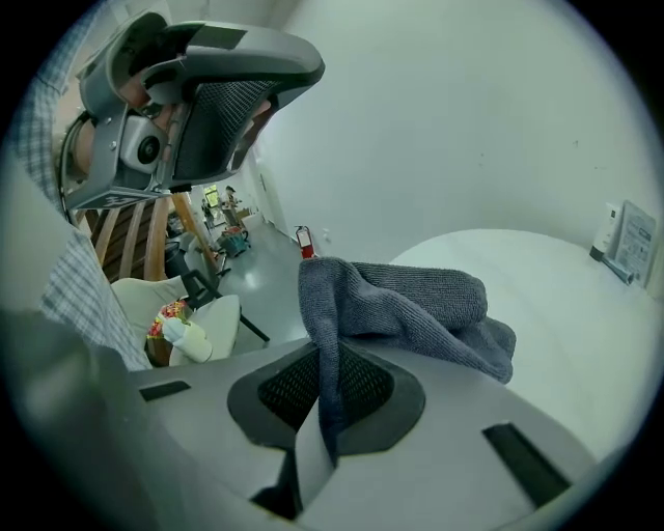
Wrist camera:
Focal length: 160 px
Q1. What distance separates point (254, 282) from the camera in centimeters?
A1. 161.3

Q2. Say the depth of point (323, 344). I need it in centimeters.
A2. 9.4

Q3. Looking at this photo, what's the depth of point (366, 322) in centimeters?
A3. 10.3

Q4. Checking: how far is point (323, 344) from point (203, 254) in centimeters?
A4. 206.5

Q5. Say the depth of point (217, 179). I need it in centimeters.
A5. 9.4

